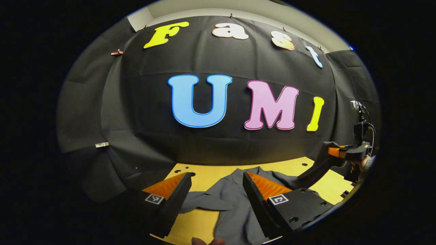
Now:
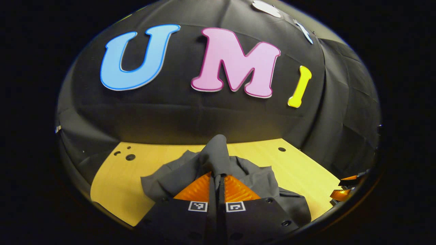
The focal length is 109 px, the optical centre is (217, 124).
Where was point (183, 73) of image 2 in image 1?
[236, 115]
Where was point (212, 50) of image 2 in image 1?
[255, 101]
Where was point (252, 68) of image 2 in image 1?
[281, 110]
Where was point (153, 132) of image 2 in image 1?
[211, 156]
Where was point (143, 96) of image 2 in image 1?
[209, 131]
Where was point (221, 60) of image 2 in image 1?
[261, 108]
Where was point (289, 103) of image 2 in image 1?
[307, 129]
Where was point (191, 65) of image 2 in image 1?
[242, 110]
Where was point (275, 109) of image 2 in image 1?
[297, 135]
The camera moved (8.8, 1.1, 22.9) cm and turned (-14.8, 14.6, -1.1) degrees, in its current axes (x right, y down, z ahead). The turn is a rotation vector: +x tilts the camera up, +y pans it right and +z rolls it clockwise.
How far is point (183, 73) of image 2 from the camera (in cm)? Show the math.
Match in image 1: (236, 115)
Lens distortion: too large to triangulate
Estimated depth: about 32.7 cm
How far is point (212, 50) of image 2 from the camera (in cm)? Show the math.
Match in image 1: (255, 101)
Lens distortion: too large to triangulate
Estimated depth: about 30.0 cm
